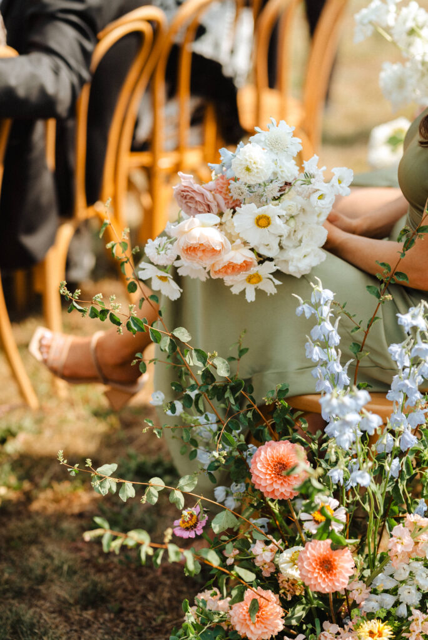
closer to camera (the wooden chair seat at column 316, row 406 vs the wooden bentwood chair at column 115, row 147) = The wooden chair seat
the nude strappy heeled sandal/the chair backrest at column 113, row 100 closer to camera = The nude strappy heeled sandal
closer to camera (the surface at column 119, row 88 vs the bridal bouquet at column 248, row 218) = The bridal bouquet at column 248, row 218
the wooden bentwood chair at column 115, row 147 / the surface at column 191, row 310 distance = 0.79 m
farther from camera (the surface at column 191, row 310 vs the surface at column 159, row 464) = The surface at column 159, row 464
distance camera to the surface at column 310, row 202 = 1.32 m
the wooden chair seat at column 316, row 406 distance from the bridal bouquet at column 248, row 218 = 0.29 m
